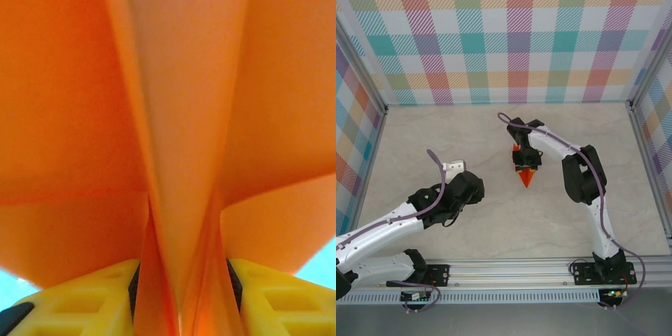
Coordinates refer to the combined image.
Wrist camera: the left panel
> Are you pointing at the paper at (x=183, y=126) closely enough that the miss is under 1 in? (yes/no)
no
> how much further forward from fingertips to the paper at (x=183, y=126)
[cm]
1.3
